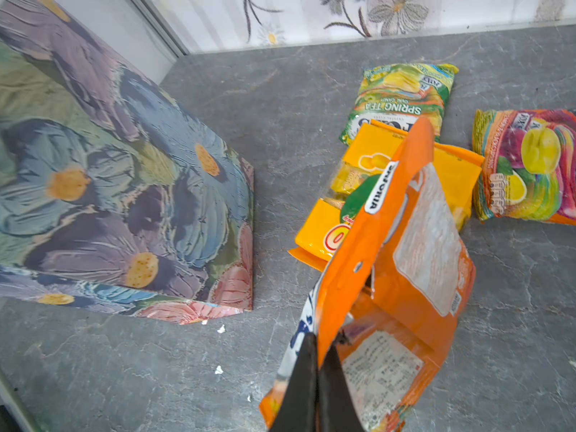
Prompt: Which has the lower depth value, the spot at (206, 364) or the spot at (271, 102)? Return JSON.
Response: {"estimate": "spot at (206, 364)"}

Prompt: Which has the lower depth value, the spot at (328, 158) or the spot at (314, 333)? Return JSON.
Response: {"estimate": "spot at (314, 333)"}

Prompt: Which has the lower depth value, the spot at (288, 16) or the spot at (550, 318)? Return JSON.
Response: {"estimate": "spot at (550, 318)"}

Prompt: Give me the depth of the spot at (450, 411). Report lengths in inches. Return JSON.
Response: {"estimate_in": 8}

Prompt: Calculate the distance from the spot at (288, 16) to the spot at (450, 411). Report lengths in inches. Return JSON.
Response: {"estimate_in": 25}

